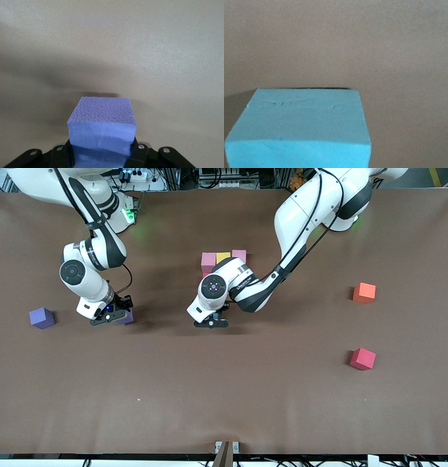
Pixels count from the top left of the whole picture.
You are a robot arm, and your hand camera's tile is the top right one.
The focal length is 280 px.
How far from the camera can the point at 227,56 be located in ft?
0.501

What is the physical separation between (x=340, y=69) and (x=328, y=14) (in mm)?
33

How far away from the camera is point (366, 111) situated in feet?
0.587

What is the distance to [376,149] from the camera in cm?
19.1

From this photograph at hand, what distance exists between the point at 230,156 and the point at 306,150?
32 mm

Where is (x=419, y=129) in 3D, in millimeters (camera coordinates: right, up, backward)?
(57, -31, -190)

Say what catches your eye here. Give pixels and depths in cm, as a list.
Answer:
- light blue block (297, 142): 11.2 cm

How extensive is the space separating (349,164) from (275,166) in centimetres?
3.1

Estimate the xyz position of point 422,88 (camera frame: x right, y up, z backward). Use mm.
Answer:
(55, -3, -179)

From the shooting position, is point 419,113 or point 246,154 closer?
point 246,154

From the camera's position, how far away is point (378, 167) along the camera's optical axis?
0.647 feet

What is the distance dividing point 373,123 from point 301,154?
0.080m

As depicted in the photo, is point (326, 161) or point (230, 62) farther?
point (230, 62)

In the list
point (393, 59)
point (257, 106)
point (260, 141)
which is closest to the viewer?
point (260, 141)

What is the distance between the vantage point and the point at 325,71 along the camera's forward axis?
0.165 m

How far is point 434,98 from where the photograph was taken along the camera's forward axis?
0.183 metres

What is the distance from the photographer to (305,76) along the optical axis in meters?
0.164

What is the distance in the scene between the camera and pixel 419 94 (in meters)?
0.180
